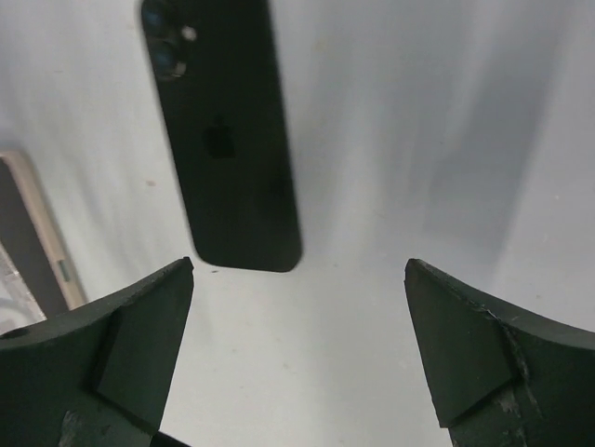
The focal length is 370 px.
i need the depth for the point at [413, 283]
5.5 inches
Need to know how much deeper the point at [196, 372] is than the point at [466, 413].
7.2 inches
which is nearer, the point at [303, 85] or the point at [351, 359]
the point at [303, 85]
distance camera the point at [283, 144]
6.8 inches
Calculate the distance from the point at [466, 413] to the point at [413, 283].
2.1 inches
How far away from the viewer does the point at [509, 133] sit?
5.4 inches
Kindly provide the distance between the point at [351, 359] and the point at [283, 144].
5.0 inches
